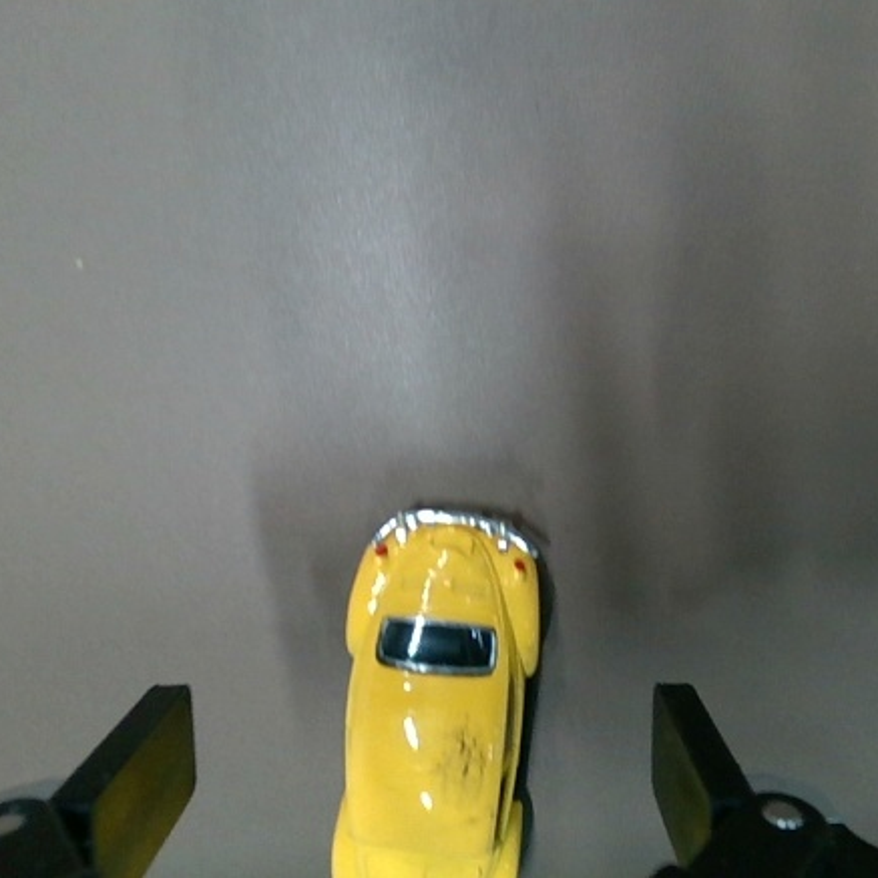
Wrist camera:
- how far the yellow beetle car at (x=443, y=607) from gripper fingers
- 1.9 centimetres
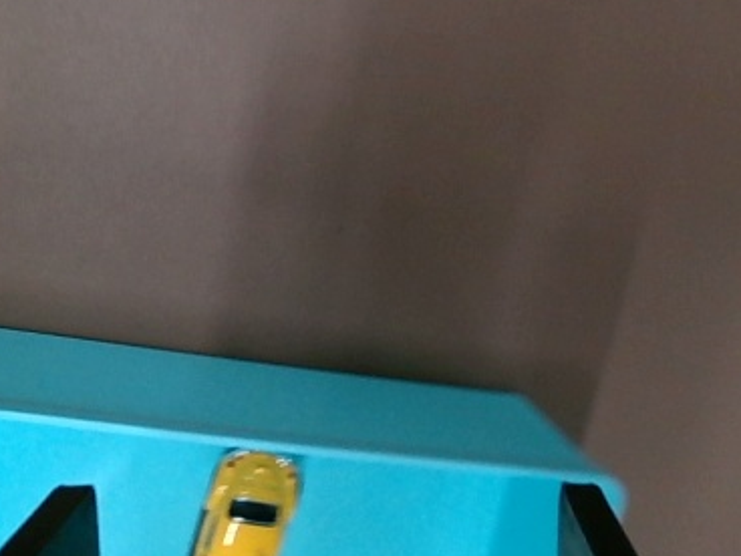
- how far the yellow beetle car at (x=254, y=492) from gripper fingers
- 25.7 centimetres
